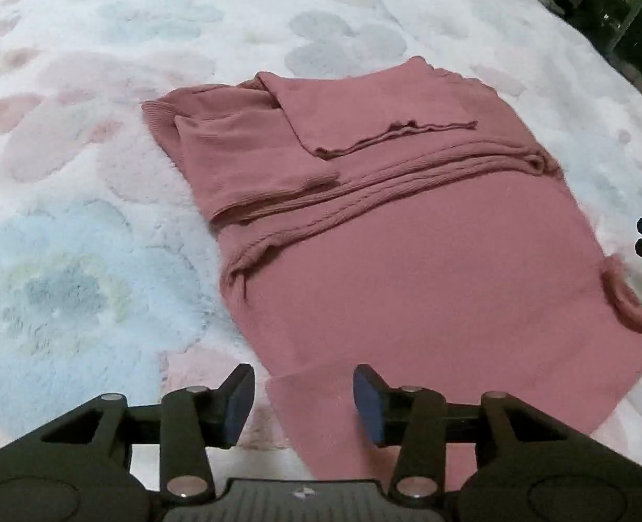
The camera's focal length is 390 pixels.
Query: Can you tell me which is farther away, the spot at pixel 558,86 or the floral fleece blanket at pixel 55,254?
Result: The spot at pixel 558,86
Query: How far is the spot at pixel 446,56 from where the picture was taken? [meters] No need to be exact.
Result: 0.45 meters
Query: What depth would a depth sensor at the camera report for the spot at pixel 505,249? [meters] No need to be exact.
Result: 0.27 meters
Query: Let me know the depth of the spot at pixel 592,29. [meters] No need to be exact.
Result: 1.55 meters
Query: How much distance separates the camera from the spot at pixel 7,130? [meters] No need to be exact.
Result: 0.25 meters
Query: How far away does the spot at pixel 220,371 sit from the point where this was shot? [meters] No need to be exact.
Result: 0.19 meters
